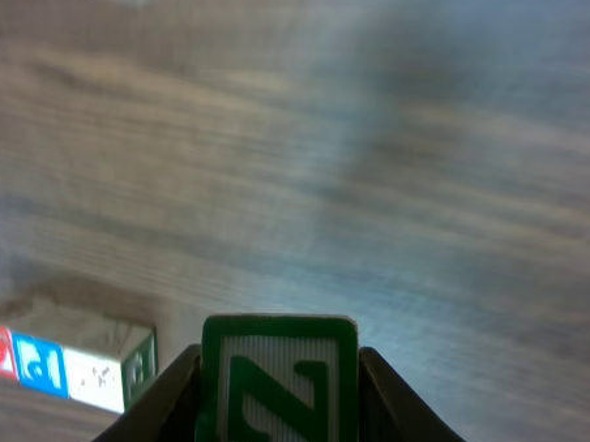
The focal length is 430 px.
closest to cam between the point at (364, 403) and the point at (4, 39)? the point at (364, 403)
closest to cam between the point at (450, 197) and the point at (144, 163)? the point at (450, 197)
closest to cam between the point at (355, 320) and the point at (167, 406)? the point at (167, 406)
